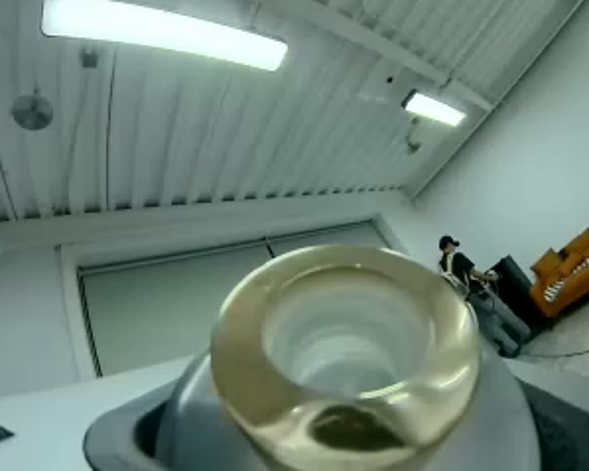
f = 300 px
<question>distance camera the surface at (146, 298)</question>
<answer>93.3in</answer>
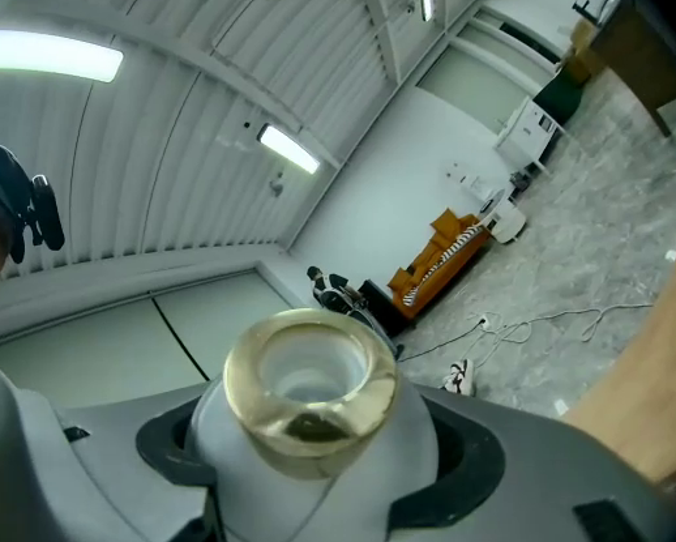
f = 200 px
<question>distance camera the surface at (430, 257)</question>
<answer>120.1in</answer>
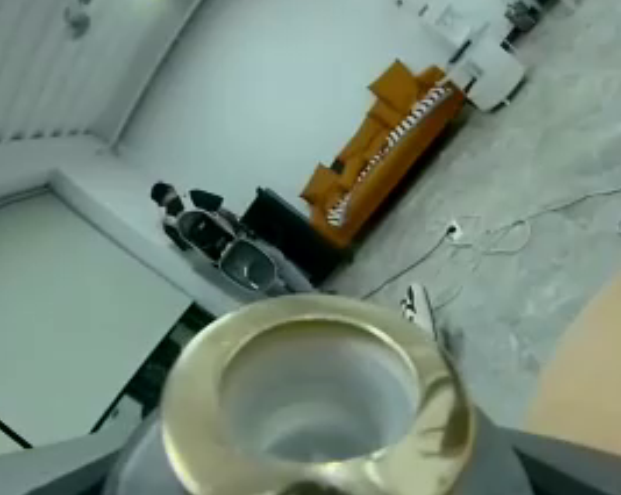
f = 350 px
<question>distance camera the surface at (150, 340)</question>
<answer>88.8in</answer>
